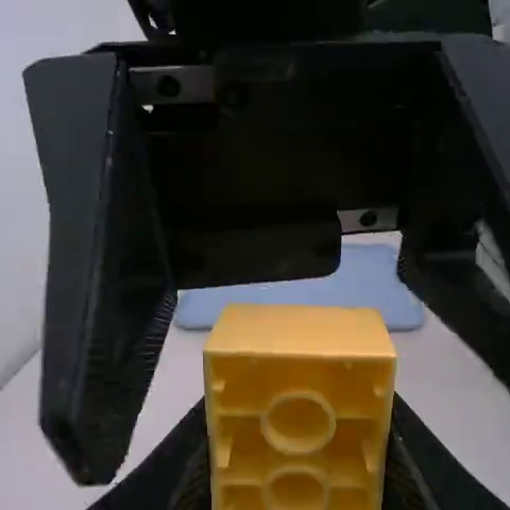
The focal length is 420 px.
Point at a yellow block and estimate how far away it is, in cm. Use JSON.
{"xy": [300, 345], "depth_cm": 7.5}
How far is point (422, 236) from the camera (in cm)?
11.2
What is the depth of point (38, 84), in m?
0.081
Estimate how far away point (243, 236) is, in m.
0.122
